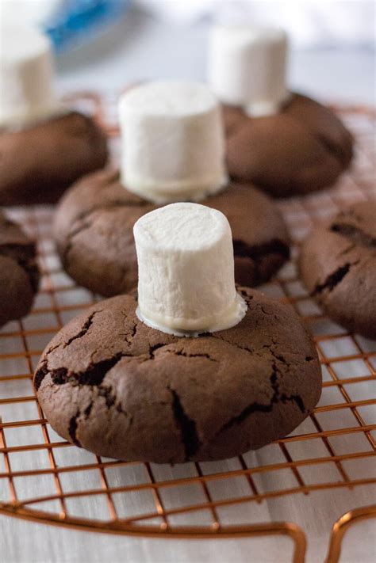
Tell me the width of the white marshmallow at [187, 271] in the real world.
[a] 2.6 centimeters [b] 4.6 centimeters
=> [a]
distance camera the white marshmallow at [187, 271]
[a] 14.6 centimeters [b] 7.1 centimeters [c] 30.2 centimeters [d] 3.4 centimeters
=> [c]
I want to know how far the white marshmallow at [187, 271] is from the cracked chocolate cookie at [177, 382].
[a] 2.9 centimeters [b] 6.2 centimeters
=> [a]
